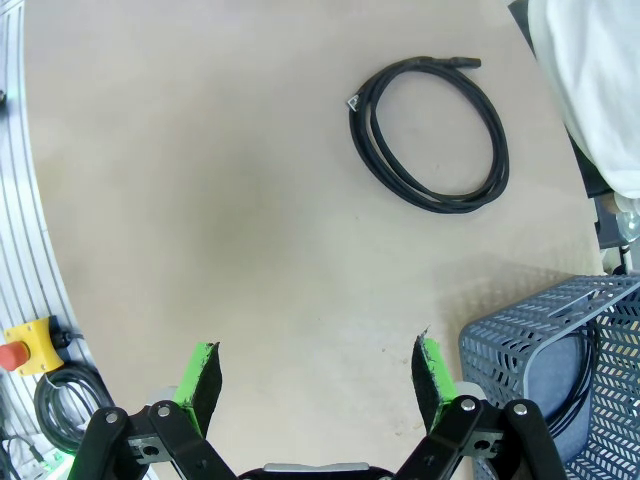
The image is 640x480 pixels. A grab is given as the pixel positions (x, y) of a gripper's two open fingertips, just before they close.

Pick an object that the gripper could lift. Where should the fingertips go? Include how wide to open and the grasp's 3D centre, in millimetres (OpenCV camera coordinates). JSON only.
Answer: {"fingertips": [[464, 181], [484, 215]], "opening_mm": 41, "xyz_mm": [156, -50, 342]}

